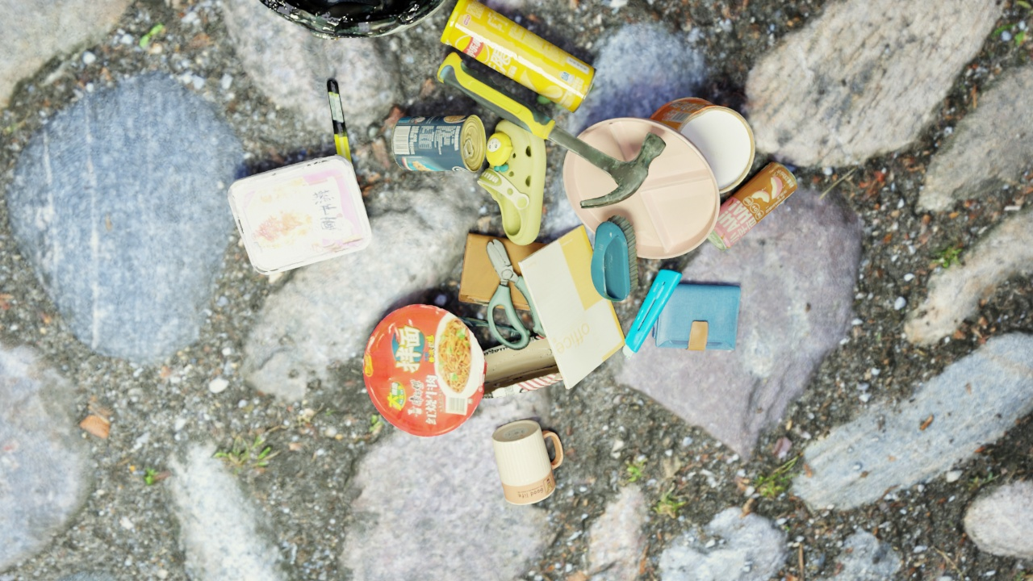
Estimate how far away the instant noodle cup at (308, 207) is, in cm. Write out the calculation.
Edges: (239, 231), (362, 197)
Real size across the view ≈ 18.0 cm
Apparent size = sqrt((362 - 239)^2 + (231 - 197)^2) = 128 px
Focal length ≈ 740 px
Depth = focal length * real size / apparent size = 740 * 18.0 / 128 = 104.1 cm
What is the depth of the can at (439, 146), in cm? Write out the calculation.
Edges: (391, 140), (486, 142)
Real size across the view ≈ 13.1 cm
Apparent size = sqrt((486 - 391)^2 + (142 - 140)^2) = 95 px
Depth = focal length * real size / apparent size = 740 * 13.1 / 95 = 102.0 cm
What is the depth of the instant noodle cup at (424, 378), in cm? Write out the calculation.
Edges: (425, 304), (425, 437)
Real size across the view ≈ 19.5 cm
Apparent size = 437 - 304 = 133 px
Depth = focal length * real size / apparent size = 740 * 19.5 / 133 = 108.5 cm
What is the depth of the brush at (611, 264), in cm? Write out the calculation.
Edges: (612, 216), (616, 302)
Real size across the view ≈ 12.7 cm
Apparent size = sqrt((616 - 612)^2 + (302 - 216)^2) = 86 px
Depth = focal length * real size / apparent size = 740 * 12.7 / 86 = 109.3 cm
